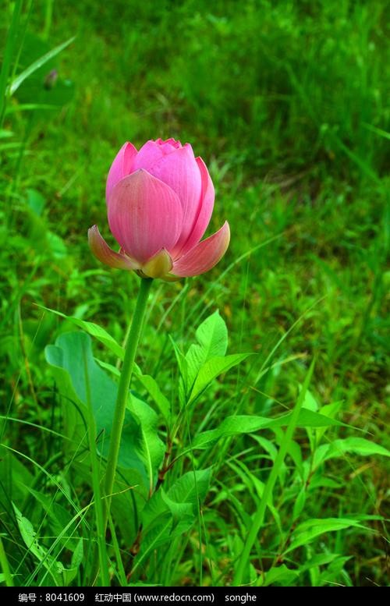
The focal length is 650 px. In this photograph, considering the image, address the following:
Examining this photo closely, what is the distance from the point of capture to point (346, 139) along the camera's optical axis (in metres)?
2.54

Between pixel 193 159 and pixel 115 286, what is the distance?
1.21 meters

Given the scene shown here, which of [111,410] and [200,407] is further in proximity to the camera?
[200,407]

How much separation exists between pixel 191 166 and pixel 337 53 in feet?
7.76

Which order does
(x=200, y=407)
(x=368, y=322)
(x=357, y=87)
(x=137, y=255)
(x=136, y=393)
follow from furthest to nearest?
(x=357, y=87) → (x=368, y=322) → (x=200, y=407) → (x=136, y=393) → (x=137, y=255)

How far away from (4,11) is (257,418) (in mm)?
2832

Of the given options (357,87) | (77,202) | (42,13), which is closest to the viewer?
(77,202)

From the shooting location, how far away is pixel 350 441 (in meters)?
1.01

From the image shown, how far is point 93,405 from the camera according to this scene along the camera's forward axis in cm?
96

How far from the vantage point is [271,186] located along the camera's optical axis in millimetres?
2373

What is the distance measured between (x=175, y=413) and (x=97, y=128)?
1.63 m

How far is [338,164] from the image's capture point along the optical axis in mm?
2453

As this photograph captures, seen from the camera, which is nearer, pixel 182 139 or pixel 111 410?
pixel 111 410

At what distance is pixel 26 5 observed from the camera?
10.4 ft

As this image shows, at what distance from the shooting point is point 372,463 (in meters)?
1.43

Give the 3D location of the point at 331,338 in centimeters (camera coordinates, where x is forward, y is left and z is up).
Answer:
(174, -37, -10)

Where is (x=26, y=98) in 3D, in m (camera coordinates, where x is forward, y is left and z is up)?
(2.11, 0.55, 0.66)

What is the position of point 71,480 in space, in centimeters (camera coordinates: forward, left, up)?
(112, 21, -31)

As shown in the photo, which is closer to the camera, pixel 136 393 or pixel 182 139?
pixel 136 393

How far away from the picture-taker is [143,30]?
3383 mm

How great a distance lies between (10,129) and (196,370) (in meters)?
1.86

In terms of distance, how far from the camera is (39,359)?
4.72ft

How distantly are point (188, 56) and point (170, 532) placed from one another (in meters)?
2.74
